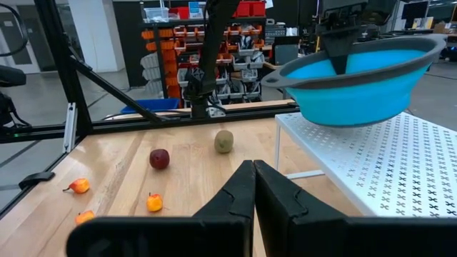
I'd like to know the width of the brown-green oval fruit. No need to be exact.
approximately 46 millimetres
camera to the brown-green oval fruit distance pls
No need to be exact.
approximately 567 millimetres
